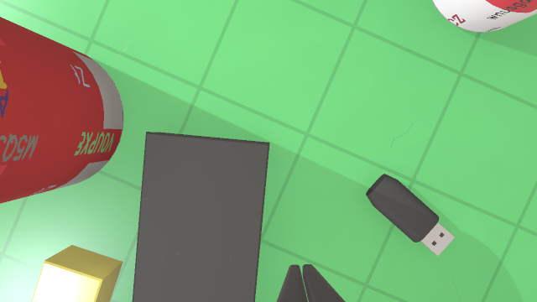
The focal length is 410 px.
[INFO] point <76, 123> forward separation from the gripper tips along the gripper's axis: 2.1 cm
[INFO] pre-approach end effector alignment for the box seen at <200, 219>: Left: 3.9 cm, up: 0.5 cm
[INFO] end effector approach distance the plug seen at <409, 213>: 6.2 cm
